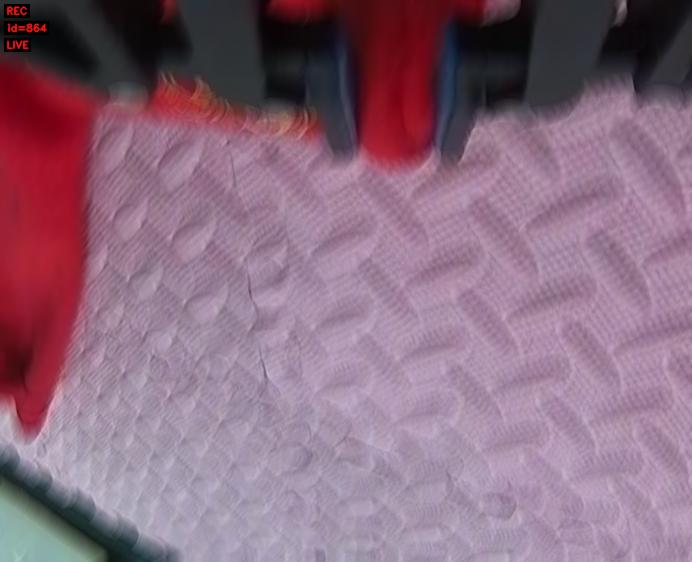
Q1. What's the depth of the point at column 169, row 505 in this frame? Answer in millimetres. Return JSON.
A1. {"estimate_mm": 489}

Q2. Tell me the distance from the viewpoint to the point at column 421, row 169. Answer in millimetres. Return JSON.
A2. {"estimate_mm": 211}

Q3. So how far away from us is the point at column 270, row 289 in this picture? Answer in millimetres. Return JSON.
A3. {"estimate_mm": 282}

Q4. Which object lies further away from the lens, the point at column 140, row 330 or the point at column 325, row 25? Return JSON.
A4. {"estimate": "point at column 140, row 330"}

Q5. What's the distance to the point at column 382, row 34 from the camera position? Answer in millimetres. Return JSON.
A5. {"estimate_mm": 147}

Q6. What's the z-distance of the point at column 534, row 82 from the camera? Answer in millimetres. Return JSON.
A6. {"estimate_mm": 91}

